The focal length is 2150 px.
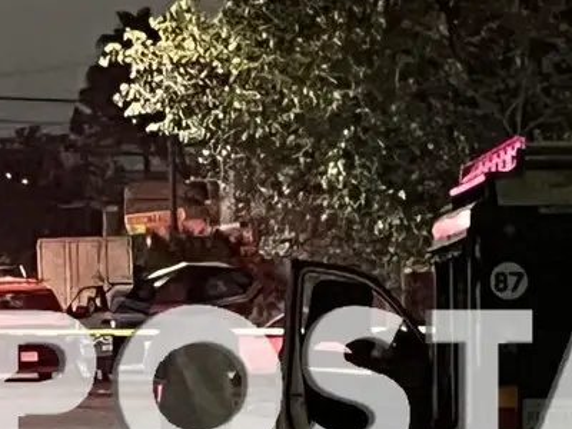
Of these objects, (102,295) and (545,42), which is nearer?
(545,42)

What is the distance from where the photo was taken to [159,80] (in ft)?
104

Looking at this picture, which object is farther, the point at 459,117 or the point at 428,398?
the point at 459,117

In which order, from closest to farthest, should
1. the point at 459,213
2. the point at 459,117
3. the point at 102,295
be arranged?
the point at 459,213 → the point at 459,117 → the point at 102,295

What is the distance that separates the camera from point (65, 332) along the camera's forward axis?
33.1m

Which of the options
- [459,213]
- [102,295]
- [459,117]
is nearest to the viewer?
[459,213]

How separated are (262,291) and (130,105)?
6.56 metres

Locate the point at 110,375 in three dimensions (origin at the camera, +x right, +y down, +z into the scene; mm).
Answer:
(-2843, 2612, 34915)

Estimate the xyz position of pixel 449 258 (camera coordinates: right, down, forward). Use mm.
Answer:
(882, 235, 11568)

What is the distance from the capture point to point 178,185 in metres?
68.4

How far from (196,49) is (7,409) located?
577 cm

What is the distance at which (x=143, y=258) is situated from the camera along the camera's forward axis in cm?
5245

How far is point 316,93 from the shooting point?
92.6 feet

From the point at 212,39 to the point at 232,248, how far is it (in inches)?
634

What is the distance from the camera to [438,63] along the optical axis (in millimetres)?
27842

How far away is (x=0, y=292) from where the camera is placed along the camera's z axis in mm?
36401

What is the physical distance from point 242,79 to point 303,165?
1.47 meters

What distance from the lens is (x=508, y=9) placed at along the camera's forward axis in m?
27.9

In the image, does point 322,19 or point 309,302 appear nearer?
point 309,302

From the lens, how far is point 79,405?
3054cm

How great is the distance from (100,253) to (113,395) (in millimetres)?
32886

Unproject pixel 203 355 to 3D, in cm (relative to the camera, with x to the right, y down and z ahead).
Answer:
(-55, 95, 1446)

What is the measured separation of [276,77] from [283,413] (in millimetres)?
16646
